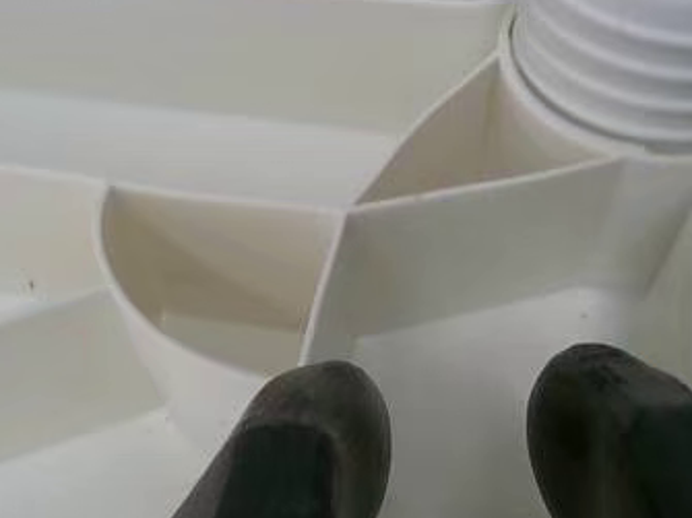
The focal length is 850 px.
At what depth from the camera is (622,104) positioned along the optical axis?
13.3cm

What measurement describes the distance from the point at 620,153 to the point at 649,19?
0.02 m

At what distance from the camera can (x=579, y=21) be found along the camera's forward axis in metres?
0.13

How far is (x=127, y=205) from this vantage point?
15.2 cm

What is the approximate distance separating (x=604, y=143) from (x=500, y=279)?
0.101 ft

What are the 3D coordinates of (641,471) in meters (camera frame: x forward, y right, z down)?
(0.066, 0.024, 0.017)

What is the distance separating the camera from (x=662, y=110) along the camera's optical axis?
0.13m

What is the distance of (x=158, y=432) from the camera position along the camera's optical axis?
5.90 inches

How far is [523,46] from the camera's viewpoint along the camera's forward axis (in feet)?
0.48

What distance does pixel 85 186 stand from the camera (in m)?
0.15

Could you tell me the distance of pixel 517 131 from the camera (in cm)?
15.5

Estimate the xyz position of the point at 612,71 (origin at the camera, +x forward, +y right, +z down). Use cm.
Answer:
(13.0, 4.1, -2.9)

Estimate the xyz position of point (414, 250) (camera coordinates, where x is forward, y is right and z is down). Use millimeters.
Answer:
(147, 12, -1)

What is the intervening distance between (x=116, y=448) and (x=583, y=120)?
0.10 m

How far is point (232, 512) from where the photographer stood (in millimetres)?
62

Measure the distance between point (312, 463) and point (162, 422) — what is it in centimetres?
8.9

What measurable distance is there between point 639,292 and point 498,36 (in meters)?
0.06
